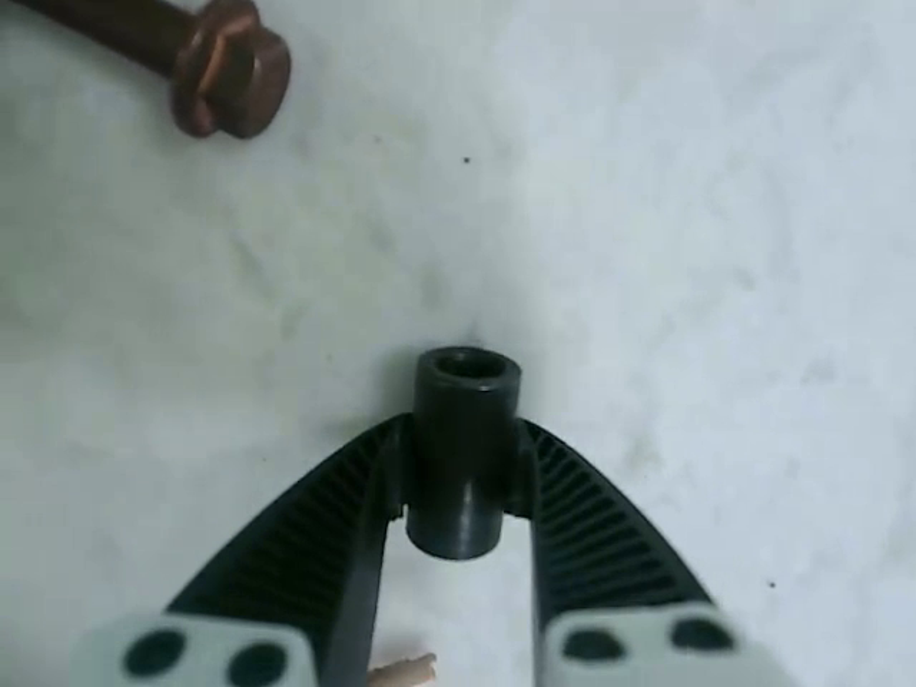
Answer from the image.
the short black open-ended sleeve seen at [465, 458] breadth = 1.8 cm
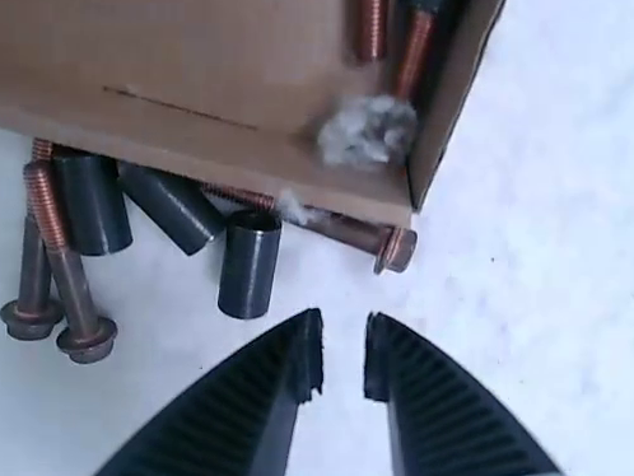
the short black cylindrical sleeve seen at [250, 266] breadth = 1.6 cm
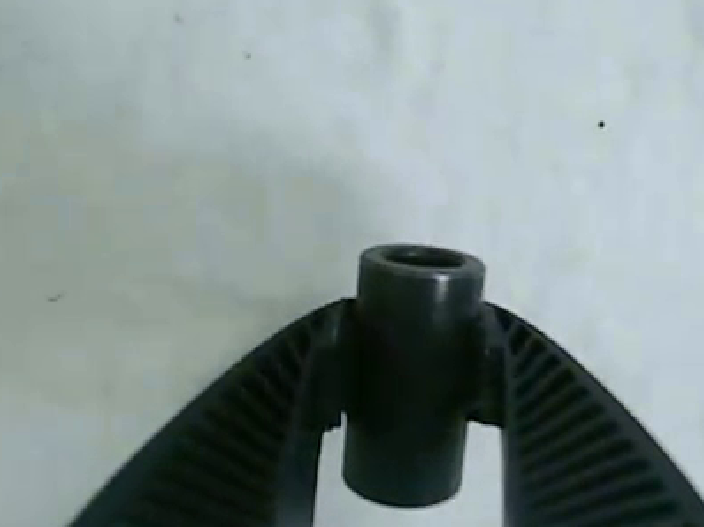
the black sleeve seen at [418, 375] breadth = 2.1 cm
